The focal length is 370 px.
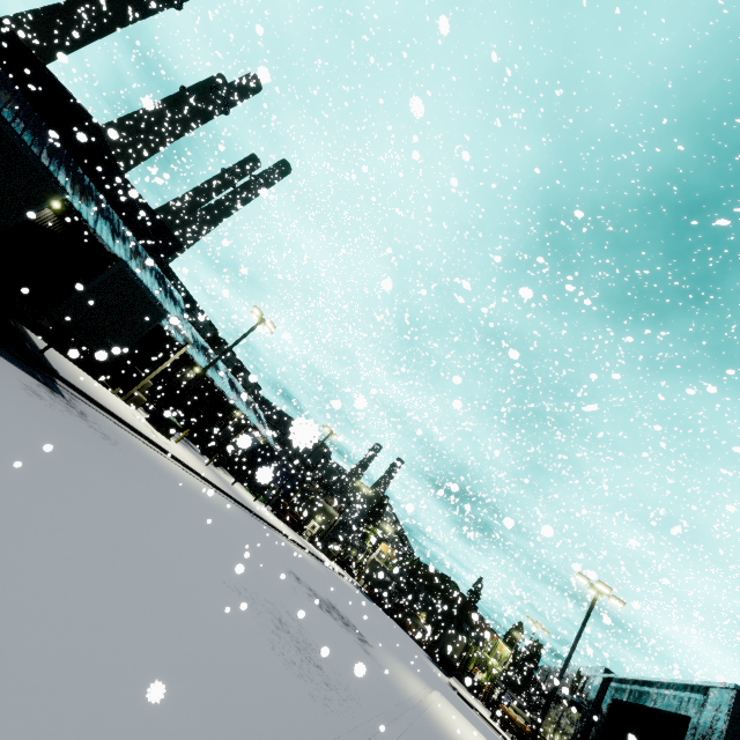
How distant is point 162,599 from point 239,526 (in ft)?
44.0

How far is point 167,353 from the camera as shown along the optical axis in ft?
124

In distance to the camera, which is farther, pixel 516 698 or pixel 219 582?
pixel 516 698

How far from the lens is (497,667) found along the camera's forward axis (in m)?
52.3

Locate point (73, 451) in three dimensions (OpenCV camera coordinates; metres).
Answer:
(-7.40, 2.03, 9.23)

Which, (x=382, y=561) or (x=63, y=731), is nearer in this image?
(x=63, y=731)

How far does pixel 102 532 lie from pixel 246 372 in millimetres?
45705

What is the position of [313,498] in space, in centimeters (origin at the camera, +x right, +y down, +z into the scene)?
(-785, 1804, 5178)

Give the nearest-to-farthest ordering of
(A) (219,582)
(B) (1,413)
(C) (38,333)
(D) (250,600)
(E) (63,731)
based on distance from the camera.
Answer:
(E) (63,731) → (B) (1,413) → (A) (219,582) → (D) (250,600) → (C) (38,333)

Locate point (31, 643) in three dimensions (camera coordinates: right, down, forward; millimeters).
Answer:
(-3358, 2715, 3674)

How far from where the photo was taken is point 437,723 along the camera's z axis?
14445 millimetres

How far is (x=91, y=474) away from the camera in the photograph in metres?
8.87

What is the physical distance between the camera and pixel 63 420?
422 inches

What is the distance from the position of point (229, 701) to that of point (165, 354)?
37981mm

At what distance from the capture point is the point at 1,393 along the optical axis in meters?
8.73

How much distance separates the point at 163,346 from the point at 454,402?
38.4m

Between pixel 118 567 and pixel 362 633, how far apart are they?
19.1m

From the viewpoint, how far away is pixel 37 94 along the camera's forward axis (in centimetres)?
2008

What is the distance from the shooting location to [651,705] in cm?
892

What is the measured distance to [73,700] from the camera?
3.51 m

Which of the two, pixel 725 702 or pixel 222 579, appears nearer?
pixel 725 702

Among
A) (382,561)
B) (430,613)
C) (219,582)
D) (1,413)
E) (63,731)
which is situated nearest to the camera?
(63,731)

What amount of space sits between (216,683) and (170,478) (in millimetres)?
11780
